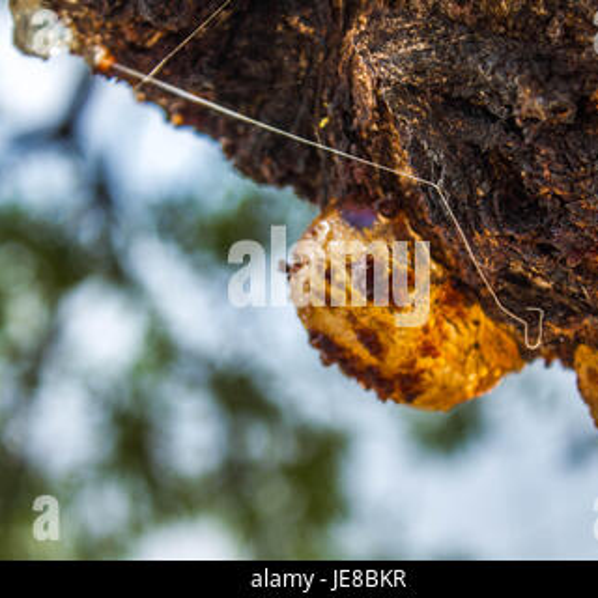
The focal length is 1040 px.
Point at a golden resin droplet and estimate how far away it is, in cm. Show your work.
Position in the image: (382, 333)
Edge pixels: (303, 240), (486, 391)
Apparent span = sqrt((486 - 303)^2 + (391 - 240)^2) = 237 px
Physical span ≈ 3.4 cm
Distance from the camera = focal length * physical span / apparent span = 1040 * 3.4 / 237 = 14.9 cm
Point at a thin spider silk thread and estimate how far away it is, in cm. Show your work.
Position in the image: (339, 154)
Edge pixels: (96, 60), (544, 311)
Apparent span = sqrt((544 - 96)^2 + (311 - 60)^2) = 514 px
Physical span ≈ 7.7 cm
Distance from the camera = focal length * physical span / apparent span = 1040 * 7.7 / 514 = 15.6 cm
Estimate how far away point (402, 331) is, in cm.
14.6
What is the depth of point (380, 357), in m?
0.149
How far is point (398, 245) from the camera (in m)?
0.145
